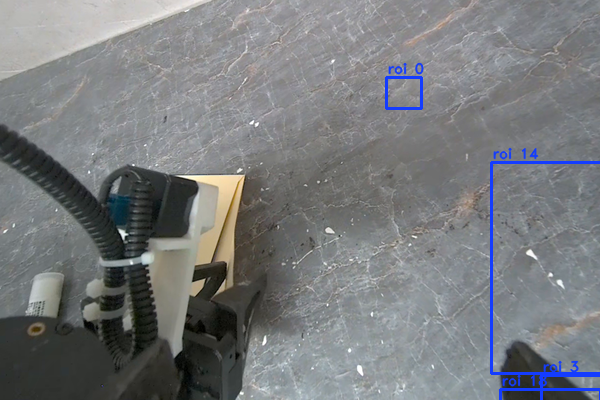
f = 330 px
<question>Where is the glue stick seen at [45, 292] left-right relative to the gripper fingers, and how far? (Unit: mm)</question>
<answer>left by 308 mm</answer>
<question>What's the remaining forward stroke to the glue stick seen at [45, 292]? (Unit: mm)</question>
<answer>approximately 199 mm</answer>
